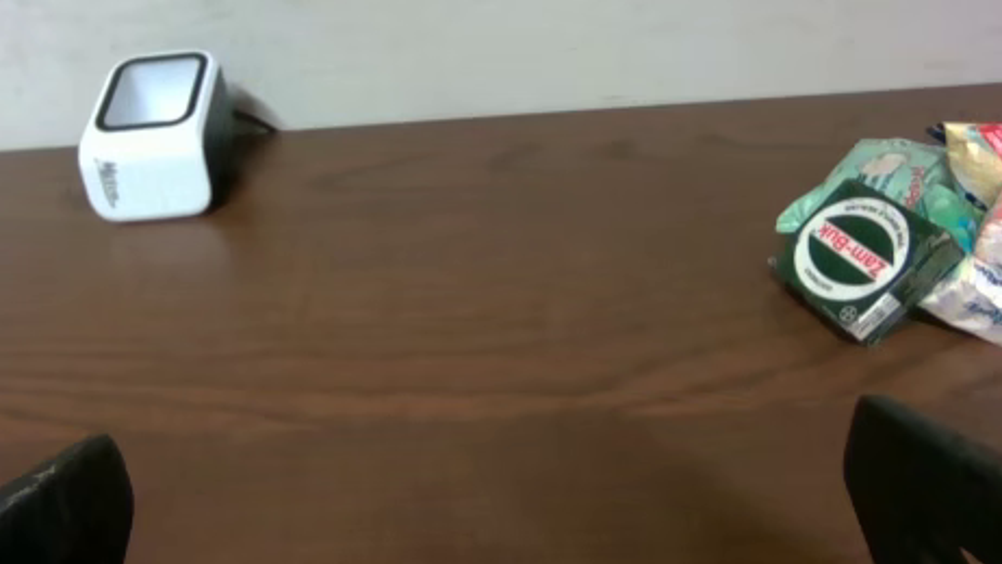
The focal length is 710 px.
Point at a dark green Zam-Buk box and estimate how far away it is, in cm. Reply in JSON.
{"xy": [866, 259], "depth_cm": 33.6}
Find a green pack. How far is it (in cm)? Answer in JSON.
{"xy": [898, 168], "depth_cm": 39.7}
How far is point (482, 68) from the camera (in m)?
0.590
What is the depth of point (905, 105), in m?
0.573
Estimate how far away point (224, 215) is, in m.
0.502
